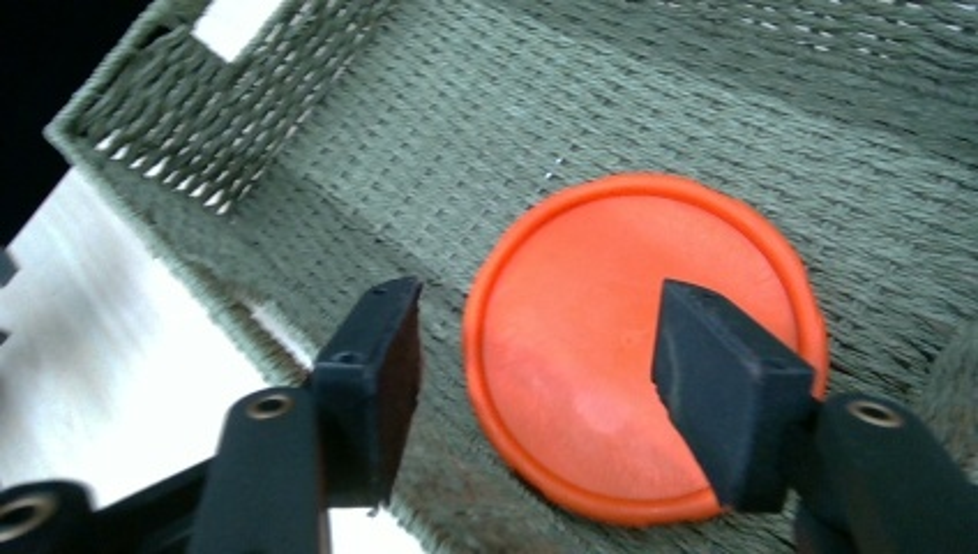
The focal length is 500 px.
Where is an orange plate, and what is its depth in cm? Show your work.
Location: (633, 229)
Opposite edges: (521, 475), (753, 212)
Span in the image = √((753 − 521)² + (475 − 212)²) = 351 px
Actual span ≈ 14.7 cm
Depth = focal length × actual span / span in the image = 500 × 14.7 / 351 = 20.9 cm
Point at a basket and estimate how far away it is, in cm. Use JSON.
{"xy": [324, 167], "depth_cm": 34.0}
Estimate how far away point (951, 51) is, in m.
0.20
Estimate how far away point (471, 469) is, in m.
0.22
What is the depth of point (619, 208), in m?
0.23
